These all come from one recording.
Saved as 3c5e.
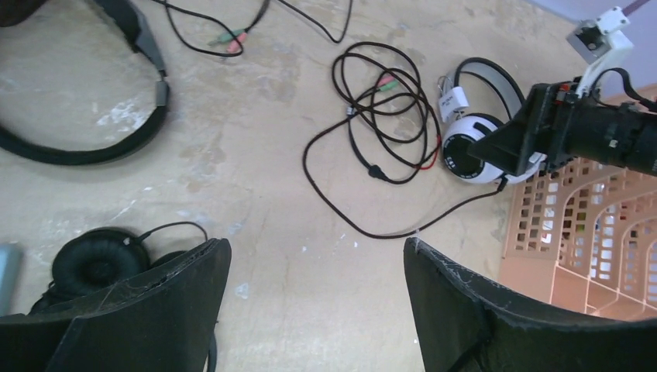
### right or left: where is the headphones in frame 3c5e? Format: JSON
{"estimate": "right"}

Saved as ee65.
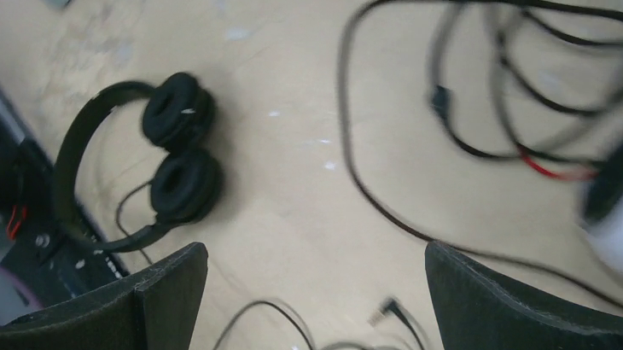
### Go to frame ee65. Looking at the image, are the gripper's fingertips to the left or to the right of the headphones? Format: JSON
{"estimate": "right"}

